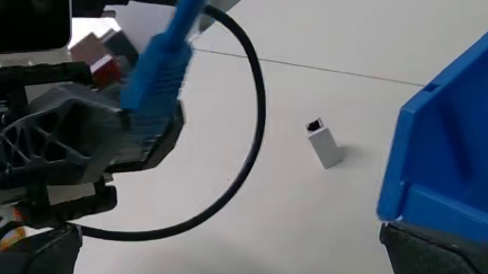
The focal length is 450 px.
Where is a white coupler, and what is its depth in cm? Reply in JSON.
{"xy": [322, 143], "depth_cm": 33.6}
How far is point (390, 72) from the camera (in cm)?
38.7
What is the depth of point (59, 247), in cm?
8.8
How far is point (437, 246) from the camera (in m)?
0.080
